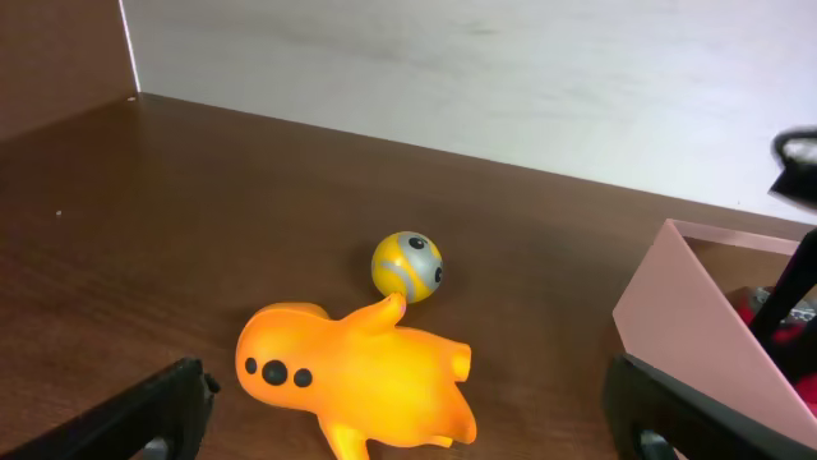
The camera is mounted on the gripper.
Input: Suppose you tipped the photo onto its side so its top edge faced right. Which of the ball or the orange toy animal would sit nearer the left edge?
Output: the orange toy animal
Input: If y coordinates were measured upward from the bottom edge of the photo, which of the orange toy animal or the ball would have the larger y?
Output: the ball
